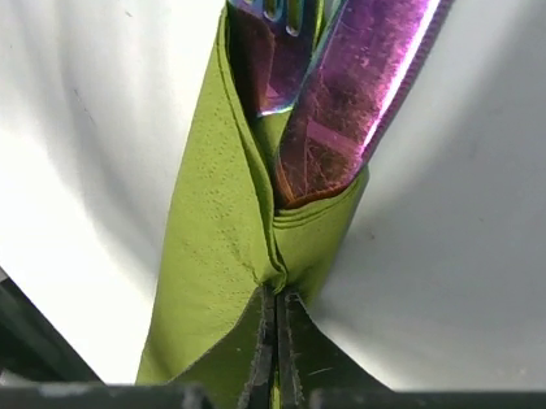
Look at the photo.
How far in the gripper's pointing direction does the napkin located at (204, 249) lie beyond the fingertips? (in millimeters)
14 mm.
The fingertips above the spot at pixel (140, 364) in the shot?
Yes.
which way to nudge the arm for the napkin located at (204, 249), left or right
Left.
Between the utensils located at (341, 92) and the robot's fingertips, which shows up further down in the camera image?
The robot's fingertips.
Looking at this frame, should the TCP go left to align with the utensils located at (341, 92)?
No.
